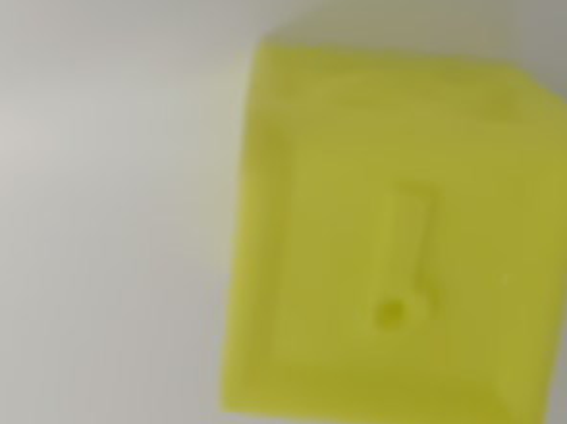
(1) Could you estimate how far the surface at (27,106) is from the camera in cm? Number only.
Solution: 19.4
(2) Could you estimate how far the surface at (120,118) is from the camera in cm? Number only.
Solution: 19.5
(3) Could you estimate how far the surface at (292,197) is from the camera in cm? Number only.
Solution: 14.6
